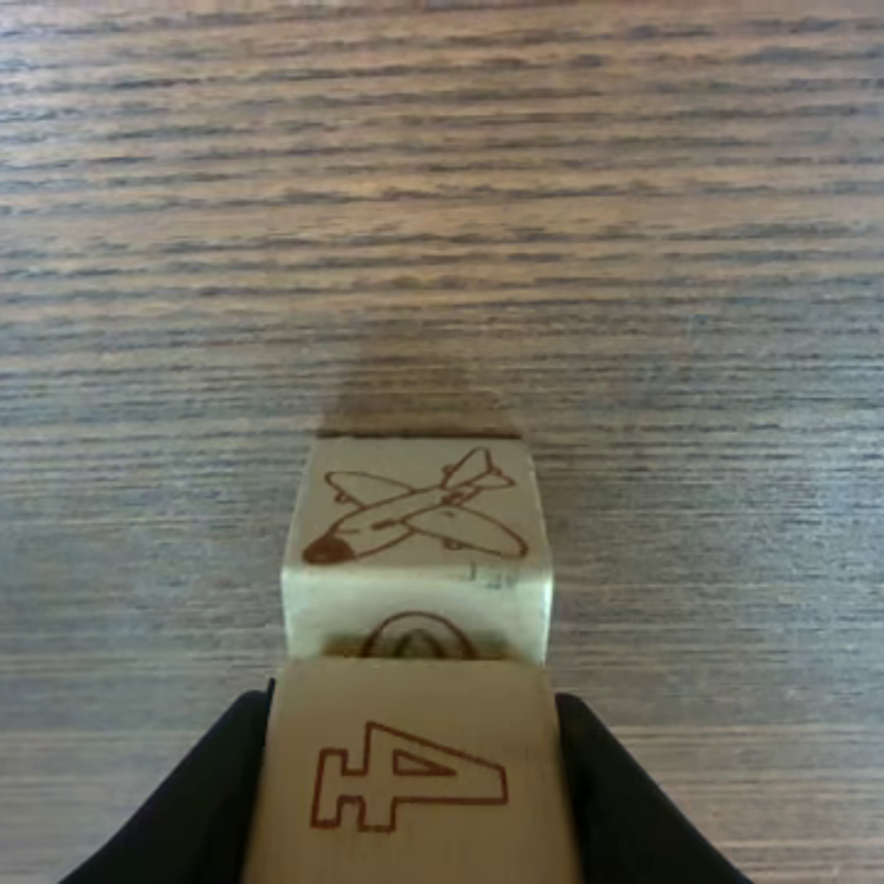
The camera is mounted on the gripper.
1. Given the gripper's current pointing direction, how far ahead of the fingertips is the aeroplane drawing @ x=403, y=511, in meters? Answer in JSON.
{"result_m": 0.013}
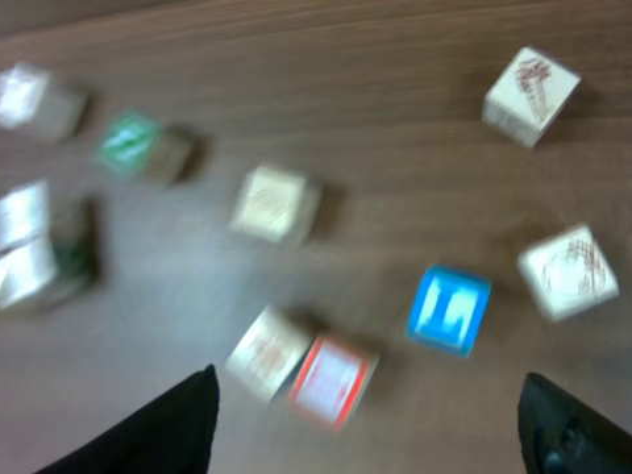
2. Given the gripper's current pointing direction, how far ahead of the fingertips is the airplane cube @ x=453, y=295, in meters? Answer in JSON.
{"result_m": 0.093}
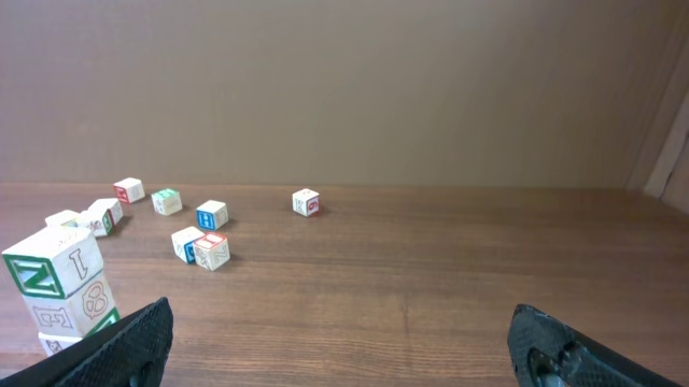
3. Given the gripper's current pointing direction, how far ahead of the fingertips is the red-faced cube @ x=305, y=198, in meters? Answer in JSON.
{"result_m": 0.402}
